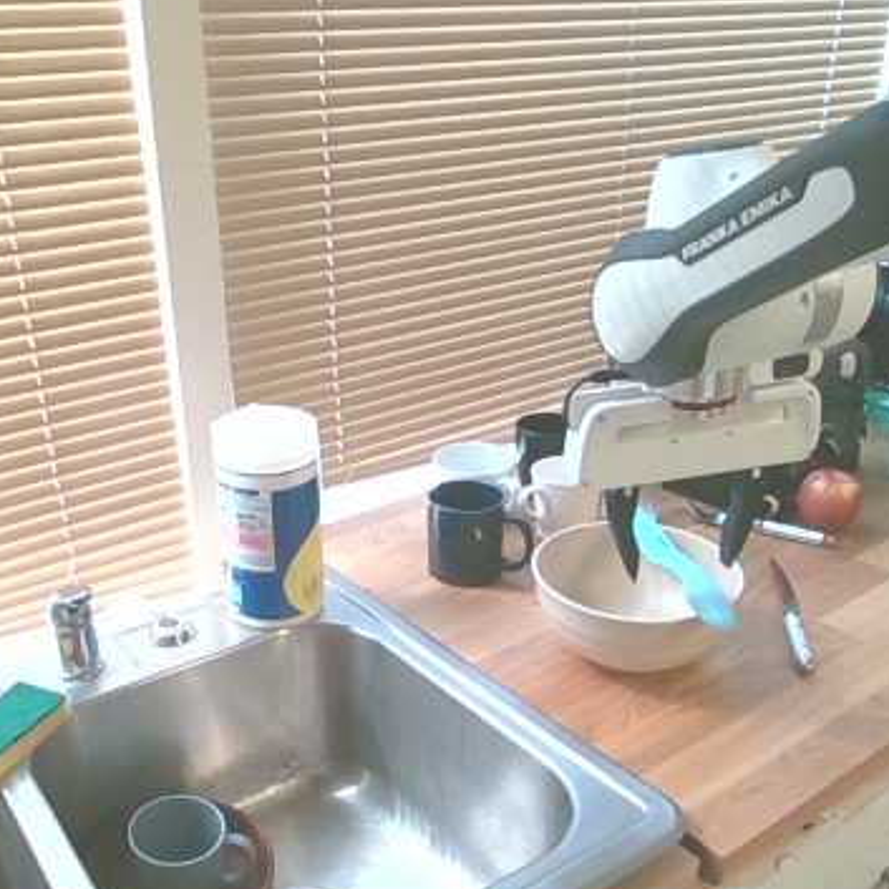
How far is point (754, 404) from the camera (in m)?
0.77
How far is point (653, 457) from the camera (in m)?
0.79
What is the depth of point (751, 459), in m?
0.80
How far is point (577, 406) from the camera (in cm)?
77.7
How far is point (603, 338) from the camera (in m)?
0.65
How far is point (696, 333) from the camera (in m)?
0.58
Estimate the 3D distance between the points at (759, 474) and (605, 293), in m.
0.28
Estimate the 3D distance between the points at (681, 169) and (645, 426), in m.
0.19
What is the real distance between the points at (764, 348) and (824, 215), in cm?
15.1
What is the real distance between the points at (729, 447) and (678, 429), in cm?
4.5
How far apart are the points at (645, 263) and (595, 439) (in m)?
0.20
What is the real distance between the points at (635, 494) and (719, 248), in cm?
29.6
